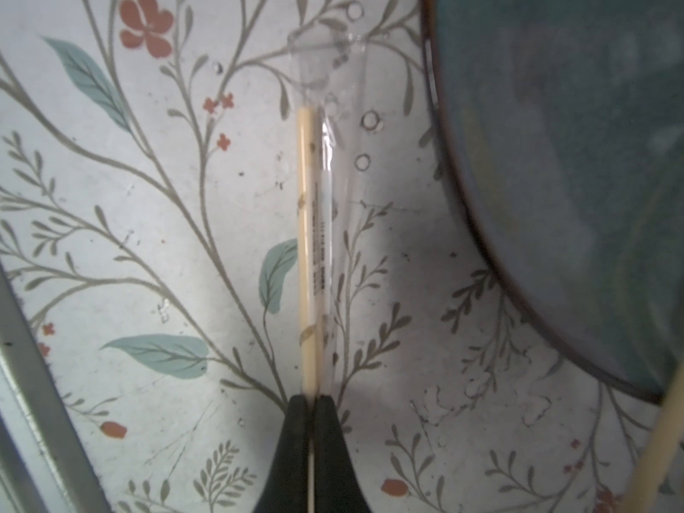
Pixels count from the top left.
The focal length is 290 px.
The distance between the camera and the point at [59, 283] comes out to 82 millimetres.
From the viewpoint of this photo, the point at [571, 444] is 125 millimetres away.
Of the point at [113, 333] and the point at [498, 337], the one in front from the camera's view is the point at [113, 333].
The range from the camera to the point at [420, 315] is 104 millimetres.
